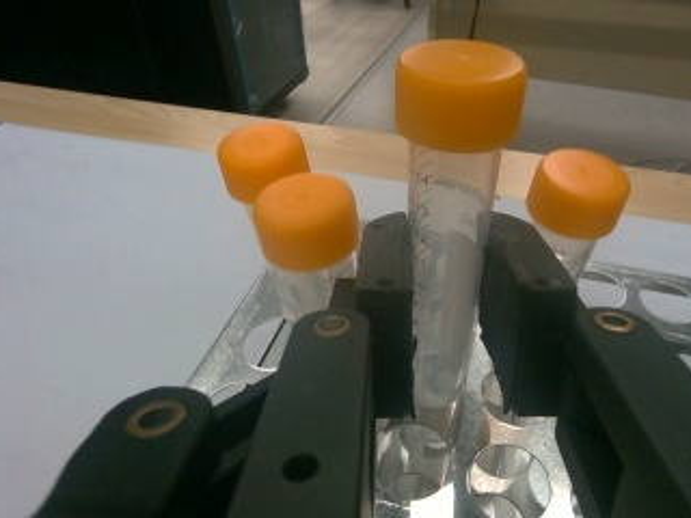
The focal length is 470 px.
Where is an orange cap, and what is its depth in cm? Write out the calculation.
Pixel: (579, 188)
Opposite edges: (536, 177), (620, 210)
Apparent size = sqrt((620 - 536)**2 + (210 - 177)**2) = 90 px
Actual size ~ 1.9 cm
Depth = focal length * actual size / apparent size = 470 * 1.9 / 90 = 9.9 cm
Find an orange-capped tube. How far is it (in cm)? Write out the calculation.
Pixel: (305, 212)
Opposite edges: (265, 254), (357, 228)
Apparent size = sqrt((357 - 265)**2 + (254 - 228)**2) = 96 px
Actual size ~ 2.0 cm
Depth = focal length * actual size / apparent size = 470 * 2.0 / 96 = 9.8 cm
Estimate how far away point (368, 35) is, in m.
2.65
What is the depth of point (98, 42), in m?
1.18
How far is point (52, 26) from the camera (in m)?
1.12
